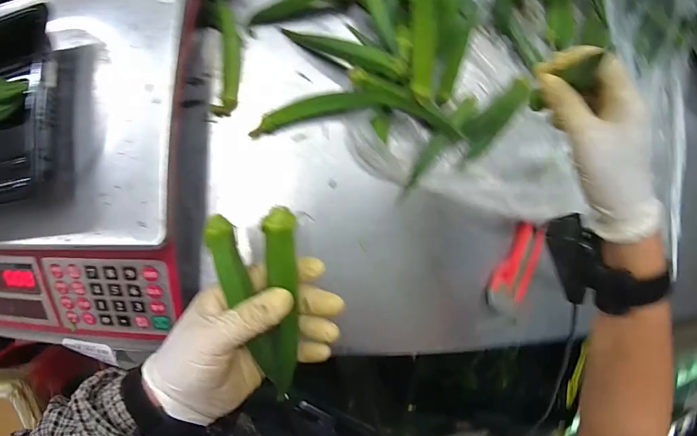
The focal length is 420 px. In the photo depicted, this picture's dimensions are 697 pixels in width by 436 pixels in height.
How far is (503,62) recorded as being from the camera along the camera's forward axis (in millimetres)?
424

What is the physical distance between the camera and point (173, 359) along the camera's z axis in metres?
0.223

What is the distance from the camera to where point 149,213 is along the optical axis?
26.6cm

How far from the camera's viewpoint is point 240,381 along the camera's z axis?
0.253 metres

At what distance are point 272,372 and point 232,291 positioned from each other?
66 millimetres

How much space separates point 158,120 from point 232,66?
0.127 metres

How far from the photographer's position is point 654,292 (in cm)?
22.0

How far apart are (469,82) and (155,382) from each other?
39.4cm

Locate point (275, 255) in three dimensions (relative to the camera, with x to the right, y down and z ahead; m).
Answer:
(-0.043, 0.022, 0.241)

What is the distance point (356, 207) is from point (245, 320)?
18.9cm

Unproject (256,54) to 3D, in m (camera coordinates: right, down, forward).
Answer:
(-0.092, -0.166, 0.393)

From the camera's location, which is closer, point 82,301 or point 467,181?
point 82,301

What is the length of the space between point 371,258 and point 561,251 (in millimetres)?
177

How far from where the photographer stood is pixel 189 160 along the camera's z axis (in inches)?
14.75

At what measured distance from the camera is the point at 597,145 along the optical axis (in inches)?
8.52

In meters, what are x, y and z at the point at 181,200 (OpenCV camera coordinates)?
(-0.155, -0.017, 0.368)

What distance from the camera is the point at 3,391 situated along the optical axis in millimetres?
568

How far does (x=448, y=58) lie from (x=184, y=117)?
0.262 m

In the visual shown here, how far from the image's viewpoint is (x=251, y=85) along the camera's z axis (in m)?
0.393
